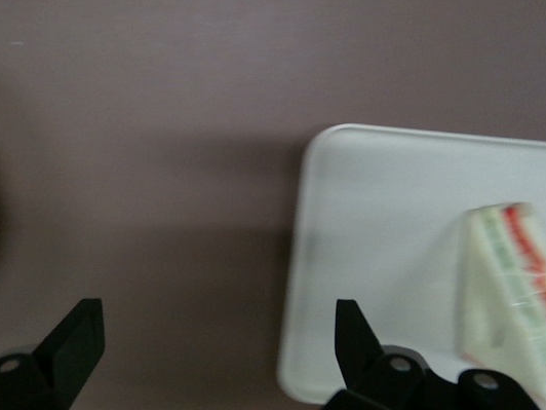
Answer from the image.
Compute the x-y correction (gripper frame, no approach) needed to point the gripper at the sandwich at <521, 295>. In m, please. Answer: Shift 0.211 m to the right and 0.055 m down.
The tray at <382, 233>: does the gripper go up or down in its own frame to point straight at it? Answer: In the tool frame, pointing straight at the tray at <382, 233> requires the gripper to move down.
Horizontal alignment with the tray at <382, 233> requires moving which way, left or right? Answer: right
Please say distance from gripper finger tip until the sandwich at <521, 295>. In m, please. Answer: That's about 0.248 m.
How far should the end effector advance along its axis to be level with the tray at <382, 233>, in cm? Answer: About 18.1 cm along the axis.
